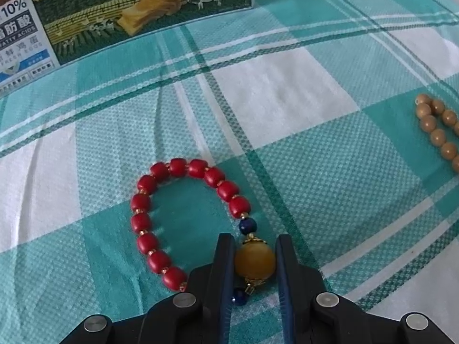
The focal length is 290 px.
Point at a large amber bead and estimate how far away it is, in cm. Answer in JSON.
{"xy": [253, 258], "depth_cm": 11.2}
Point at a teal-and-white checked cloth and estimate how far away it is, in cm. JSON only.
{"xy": [11, 196], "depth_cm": 13.7}
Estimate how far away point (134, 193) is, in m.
0.14
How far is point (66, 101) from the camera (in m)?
0.18
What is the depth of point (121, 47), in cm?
21.7
